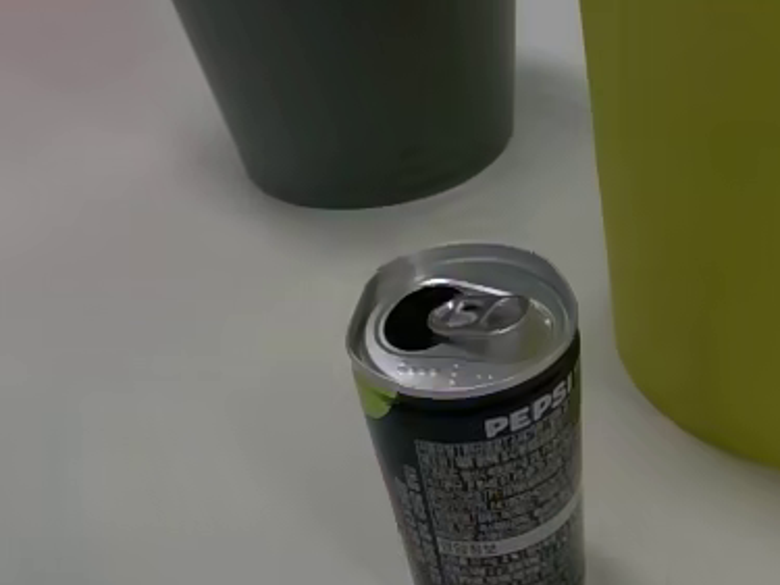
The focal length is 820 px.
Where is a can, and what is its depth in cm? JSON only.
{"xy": [473, 446], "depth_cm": 17.2}
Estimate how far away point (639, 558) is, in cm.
25.2
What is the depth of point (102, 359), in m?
0.344
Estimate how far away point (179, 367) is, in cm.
33.6
